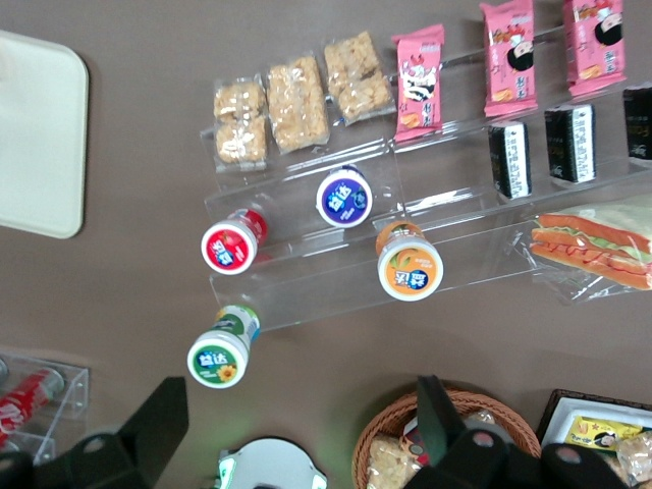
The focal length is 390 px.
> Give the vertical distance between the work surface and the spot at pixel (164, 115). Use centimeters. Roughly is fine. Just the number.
0
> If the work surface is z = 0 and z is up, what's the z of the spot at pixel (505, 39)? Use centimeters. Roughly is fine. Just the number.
6
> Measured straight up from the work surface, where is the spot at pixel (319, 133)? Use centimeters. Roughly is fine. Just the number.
6
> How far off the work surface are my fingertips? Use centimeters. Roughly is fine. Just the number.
42
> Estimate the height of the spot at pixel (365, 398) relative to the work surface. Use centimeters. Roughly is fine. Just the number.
0
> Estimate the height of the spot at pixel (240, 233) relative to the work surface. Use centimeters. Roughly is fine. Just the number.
17
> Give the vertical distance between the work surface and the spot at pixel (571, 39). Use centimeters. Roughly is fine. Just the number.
4
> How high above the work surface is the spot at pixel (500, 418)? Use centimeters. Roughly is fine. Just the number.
4
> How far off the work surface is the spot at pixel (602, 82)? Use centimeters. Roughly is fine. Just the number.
5
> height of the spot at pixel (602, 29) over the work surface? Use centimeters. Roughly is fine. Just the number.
6
